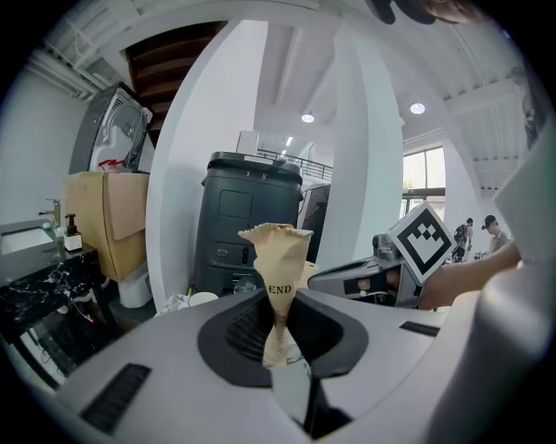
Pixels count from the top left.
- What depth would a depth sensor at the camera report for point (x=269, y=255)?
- 8.5cm
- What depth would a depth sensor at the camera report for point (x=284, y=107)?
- 411.9cm
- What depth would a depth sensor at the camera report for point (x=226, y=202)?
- 59.9cm
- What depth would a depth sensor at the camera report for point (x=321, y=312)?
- 6.8cm
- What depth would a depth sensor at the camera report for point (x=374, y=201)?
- 36.8cm
